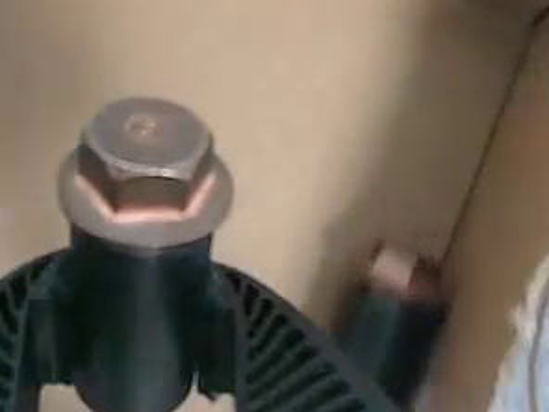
**Check the photo: how much farther is the point at (349, 283) than the point at (173, 203) in mm? Digits only.**
99

**How far back from the lens is the point at (154, 2) in mm? Digits only.**
204

**the black cylindrical sleeve @ (134, 327) vs the point at (483, 127), which is further away**
point at (483, 127)

**Need to know how much deeper the point at (212, 6) is than the point at (102, 253). (Unit: mm) Digits only.**
100

